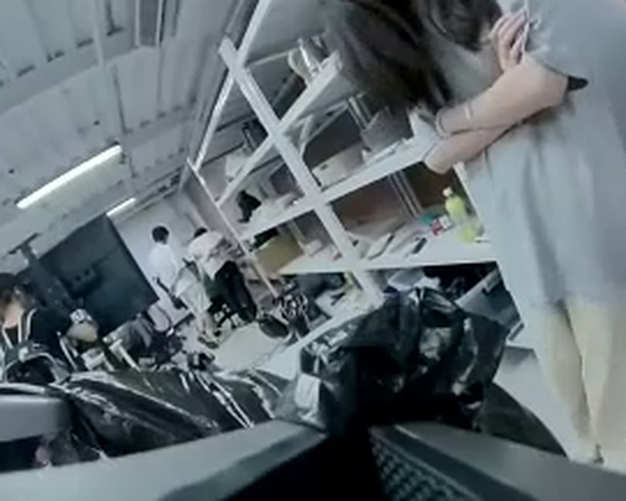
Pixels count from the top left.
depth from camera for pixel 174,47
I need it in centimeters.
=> around 299 cm
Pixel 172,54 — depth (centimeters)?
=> around 309 cm
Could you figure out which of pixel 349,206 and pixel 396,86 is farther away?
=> pixel 349,206
